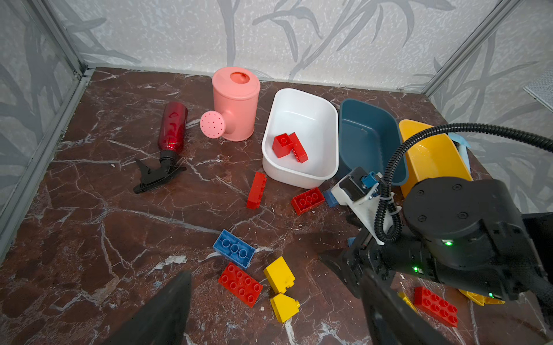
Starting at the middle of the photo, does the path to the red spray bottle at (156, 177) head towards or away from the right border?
away from

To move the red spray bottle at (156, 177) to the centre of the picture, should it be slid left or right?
right

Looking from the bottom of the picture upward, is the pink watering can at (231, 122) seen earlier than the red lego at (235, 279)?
no

